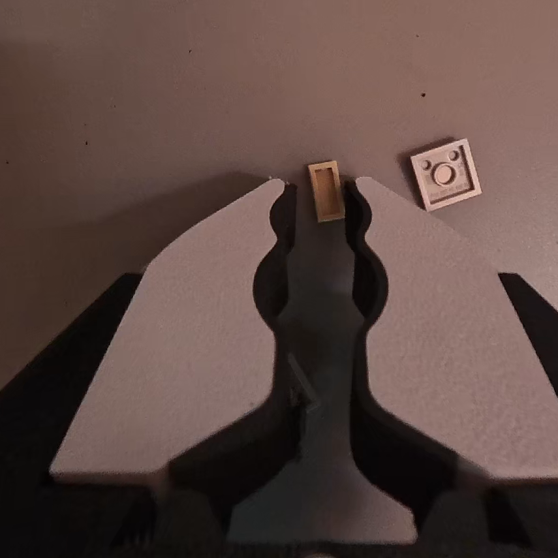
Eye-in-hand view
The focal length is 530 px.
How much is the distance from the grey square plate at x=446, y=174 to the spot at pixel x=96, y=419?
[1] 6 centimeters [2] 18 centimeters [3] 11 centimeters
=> 3
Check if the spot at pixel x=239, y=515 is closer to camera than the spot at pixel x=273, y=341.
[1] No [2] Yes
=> 1
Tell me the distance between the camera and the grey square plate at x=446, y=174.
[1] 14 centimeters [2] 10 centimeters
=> 1
